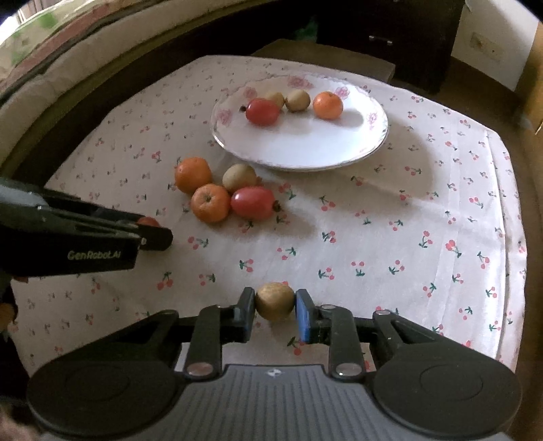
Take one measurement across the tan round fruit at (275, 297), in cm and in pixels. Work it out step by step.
Actual span ≈ 2.2 cm
Edge pixels: (275, 282), (275, 320)
Span in pixels = 320 - 282 = 38 px
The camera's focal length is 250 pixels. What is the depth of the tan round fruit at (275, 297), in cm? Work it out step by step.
Depth = focal length × actual span / span in pixels = 250 × 2.2 / 38 = 14.5 cm
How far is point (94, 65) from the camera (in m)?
0.255
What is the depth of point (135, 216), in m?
0.191
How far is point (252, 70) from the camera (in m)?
0.358
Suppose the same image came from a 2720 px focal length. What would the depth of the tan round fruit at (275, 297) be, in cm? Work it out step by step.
Depth = focal length × actual span / span in pixels = 2720 × 2.2 / 38 = 157.5 cm
